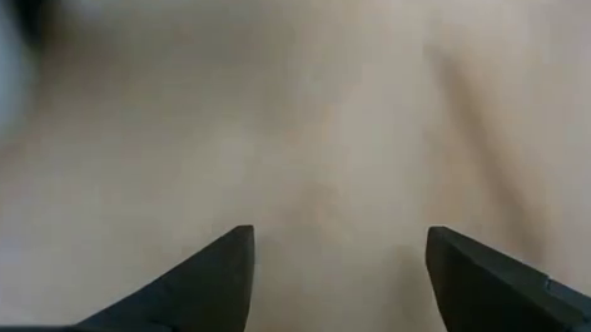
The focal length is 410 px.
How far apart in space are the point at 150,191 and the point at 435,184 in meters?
0.087

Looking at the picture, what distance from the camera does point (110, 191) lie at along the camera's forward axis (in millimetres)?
116

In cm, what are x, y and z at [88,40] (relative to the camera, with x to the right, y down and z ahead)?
(-6.8, -4.1, 13.4)

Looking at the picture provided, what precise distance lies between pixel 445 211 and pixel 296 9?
88 millimetres

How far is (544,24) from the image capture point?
0.529 feet

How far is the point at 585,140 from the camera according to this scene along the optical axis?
5.59 inches

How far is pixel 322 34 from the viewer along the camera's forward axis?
146mm

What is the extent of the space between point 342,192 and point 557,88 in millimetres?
96

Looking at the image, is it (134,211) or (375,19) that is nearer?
(134,211)

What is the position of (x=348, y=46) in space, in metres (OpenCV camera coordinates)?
(0.019, -0.042, 0.145)

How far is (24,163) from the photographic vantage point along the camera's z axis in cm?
11.7

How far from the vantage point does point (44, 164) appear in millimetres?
117

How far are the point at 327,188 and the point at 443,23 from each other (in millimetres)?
84

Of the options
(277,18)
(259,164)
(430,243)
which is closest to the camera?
(430,243)

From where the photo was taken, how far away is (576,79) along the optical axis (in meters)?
0.152

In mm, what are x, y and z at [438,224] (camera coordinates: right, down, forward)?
(44, 18, 124)

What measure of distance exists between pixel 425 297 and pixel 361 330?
21 mm

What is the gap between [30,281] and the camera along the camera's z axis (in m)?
0.105

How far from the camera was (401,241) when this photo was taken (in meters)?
0.120

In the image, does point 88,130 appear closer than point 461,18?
Yes

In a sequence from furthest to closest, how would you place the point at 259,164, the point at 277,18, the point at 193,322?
1. the point at 277,18
2. the point at 259,164
3. the point at 193,322

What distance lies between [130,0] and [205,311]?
11.8cm

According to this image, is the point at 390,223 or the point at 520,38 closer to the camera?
the point at 390,223
